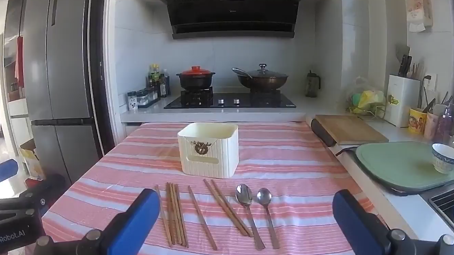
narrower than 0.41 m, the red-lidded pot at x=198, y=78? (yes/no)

Yes

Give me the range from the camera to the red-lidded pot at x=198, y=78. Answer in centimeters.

Approx. 123.8 cm

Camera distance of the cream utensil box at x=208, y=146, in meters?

Approx. 0.560 m

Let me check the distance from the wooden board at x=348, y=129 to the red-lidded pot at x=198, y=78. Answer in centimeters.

Approx. 89.7 cm

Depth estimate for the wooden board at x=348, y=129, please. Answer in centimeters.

Approx. 75.1 cm

